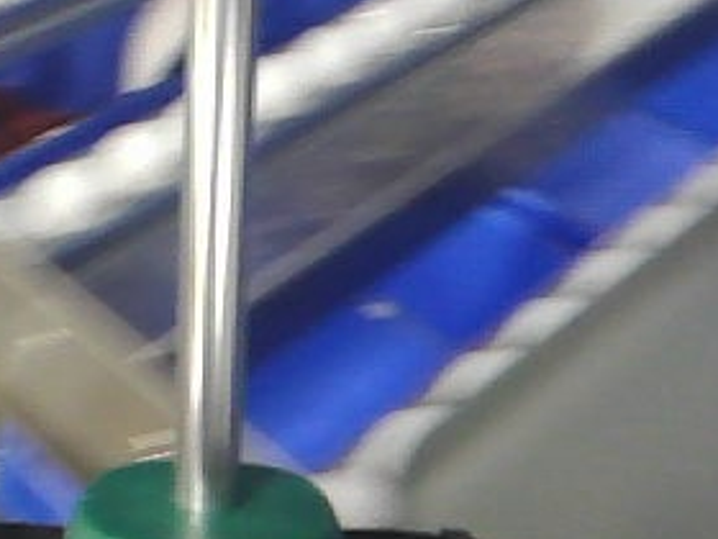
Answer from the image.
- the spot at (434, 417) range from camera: 378 millimeters
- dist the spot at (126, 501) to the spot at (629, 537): 273 millimeters
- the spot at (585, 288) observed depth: 422 millimeters
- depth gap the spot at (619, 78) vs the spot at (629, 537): 167 millimeters
